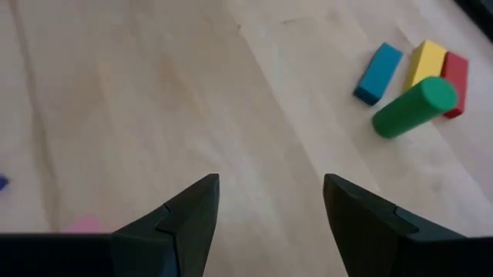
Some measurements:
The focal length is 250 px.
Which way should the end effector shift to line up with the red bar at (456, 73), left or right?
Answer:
right
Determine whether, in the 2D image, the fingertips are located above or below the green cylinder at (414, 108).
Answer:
Below.
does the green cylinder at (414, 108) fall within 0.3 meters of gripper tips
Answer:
Yes.
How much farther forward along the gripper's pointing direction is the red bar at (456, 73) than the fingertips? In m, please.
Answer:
0.174
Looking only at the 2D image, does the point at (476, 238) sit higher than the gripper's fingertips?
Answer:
No.
